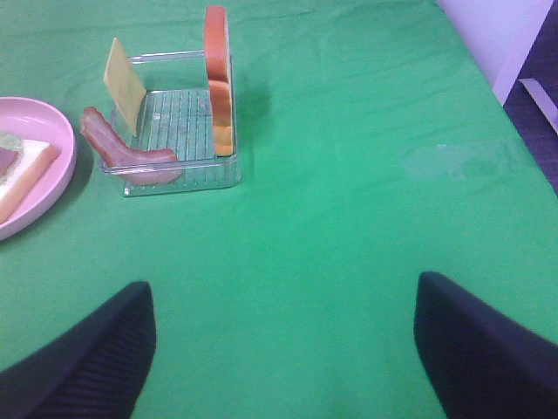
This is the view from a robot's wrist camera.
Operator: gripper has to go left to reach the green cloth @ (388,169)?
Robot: No.
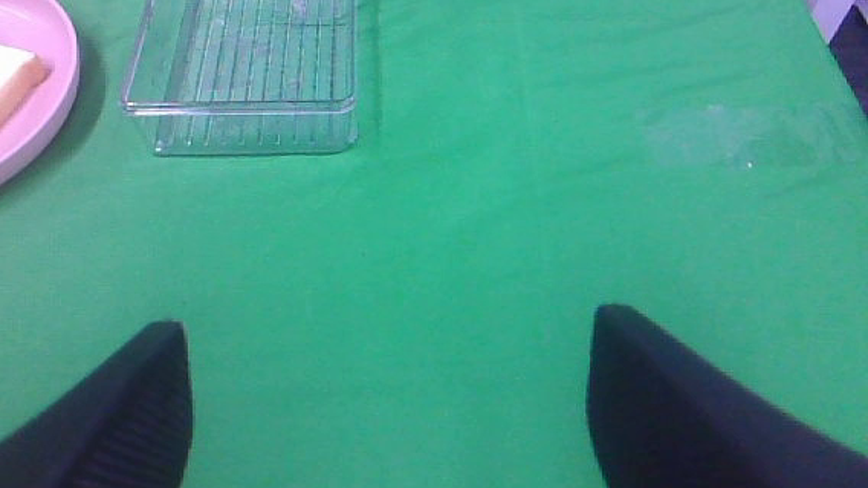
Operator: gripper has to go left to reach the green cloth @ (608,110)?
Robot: No.
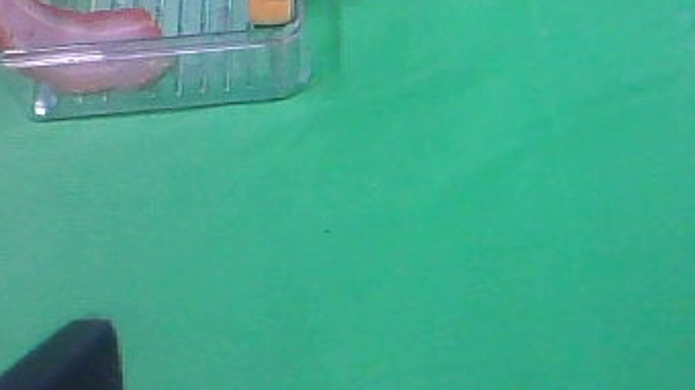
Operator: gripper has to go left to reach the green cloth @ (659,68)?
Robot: No.
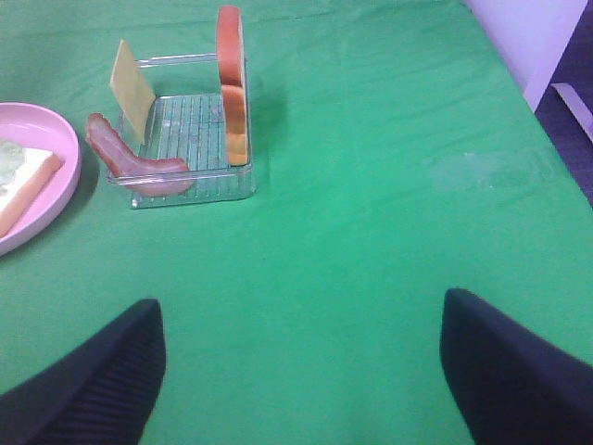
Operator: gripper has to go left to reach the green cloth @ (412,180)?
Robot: No.
